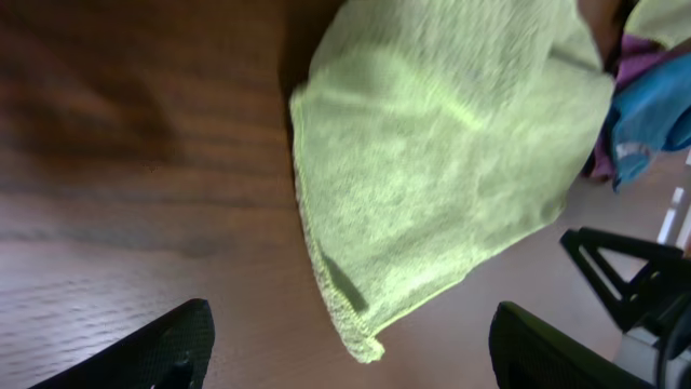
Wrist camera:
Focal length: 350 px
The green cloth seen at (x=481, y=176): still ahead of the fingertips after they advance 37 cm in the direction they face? no
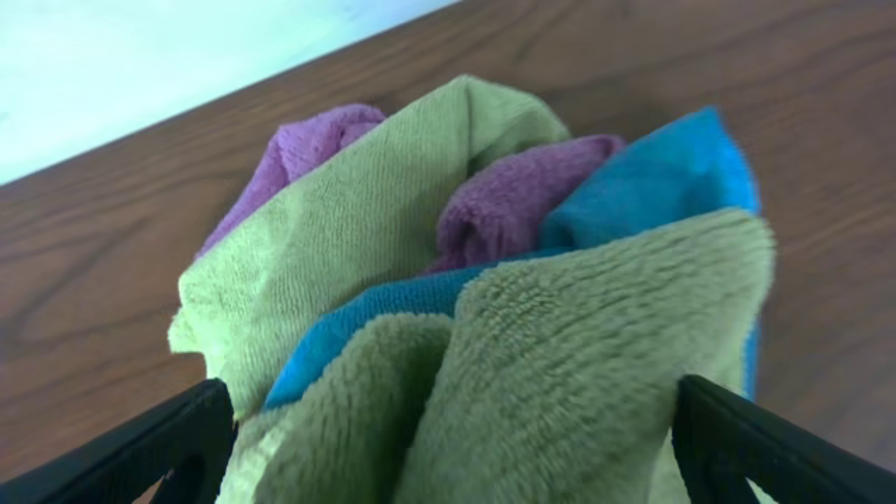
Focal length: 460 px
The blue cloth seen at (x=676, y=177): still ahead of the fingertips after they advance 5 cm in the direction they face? yes
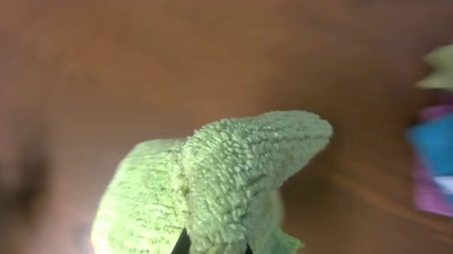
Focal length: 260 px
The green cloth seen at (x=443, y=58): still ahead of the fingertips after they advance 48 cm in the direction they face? no
